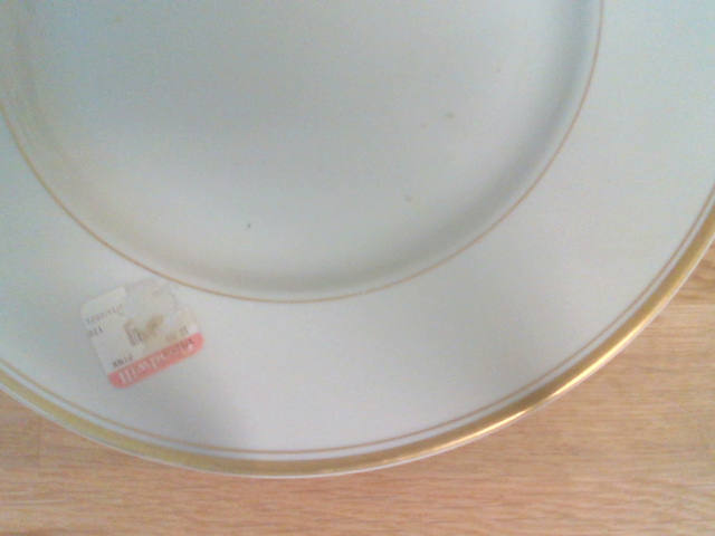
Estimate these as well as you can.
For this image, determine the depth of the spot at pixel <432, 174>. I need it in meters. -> 0.194
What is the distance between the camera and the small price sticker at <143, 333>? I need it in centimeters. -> 18.0
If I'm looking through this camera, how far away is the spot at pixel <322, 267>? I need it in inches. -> 7.5
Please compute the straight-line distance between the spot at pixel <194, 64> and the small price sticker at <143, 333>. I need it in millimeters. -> 78
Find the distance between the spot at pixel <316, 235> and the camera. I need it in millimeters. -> 193
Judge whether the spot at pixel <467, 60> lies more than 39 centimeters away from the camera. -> No.
